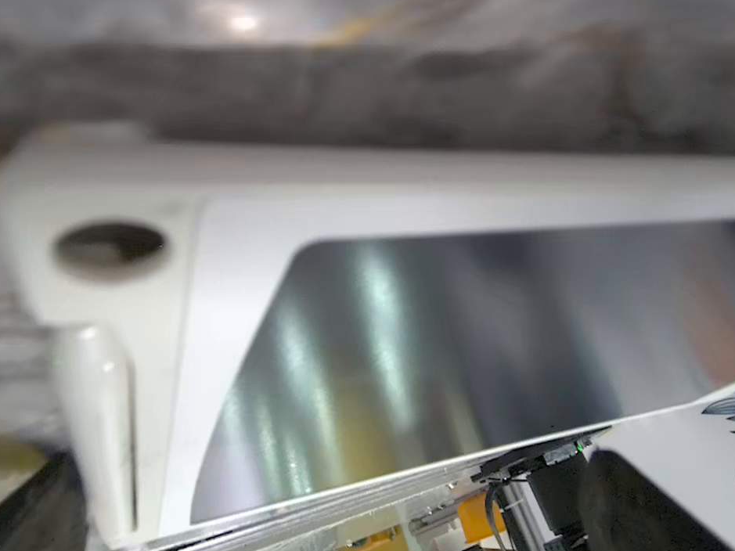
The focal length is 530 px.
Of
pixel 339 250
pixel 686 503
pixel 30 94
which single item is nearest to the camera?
pixel 30 94

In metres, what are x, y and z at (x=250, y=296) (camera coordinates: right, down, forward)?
(-0.013, 0.002, 0.058)

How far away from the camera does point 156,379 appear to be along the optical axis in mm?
68

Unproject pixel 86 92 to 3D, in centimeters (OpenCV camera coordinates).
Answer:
(-1.9, -1.1, 3.3)

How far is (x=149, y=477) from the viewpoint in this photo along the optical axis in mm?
98

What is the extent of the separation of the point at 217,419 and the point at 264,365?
0.061 feet

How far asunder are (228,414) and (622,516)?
6.5cm

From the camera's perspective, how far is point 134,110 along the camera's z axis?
0.036 meters

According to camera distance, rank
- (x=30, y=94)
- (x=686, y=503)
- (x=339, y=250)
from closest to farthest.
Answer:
1. (x=30, y=94)
2. (x=339, y=250)
3. (x=686, y=503)

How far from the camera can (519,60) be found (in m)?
0.045

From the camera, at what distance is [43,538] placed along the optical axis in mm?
88

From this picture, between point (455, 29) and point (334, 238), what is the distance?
22 mm

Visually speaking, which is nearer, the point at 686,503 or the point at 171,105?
the point at 171,105

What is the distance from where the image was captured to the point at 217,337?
0.064 metres

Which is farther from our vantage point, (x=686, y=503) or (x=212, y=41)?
(x=686, y=503)

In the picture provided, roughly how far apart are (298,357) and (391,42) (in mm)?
48

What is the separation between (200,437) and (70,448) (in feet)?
0.080

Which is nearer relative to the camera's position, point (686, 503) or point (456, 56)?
point (456, 56)

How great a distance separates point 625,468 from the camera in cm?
9.3

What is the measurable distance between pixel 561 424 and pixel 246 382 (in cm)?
11.0

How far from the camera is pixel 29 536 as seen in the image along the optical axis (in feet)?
0.274

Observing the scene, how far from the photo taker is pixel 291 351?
7.4cm

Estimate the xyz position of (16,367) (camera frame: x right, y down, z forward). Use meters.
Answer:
(-0.042, 0.010, 0.063)
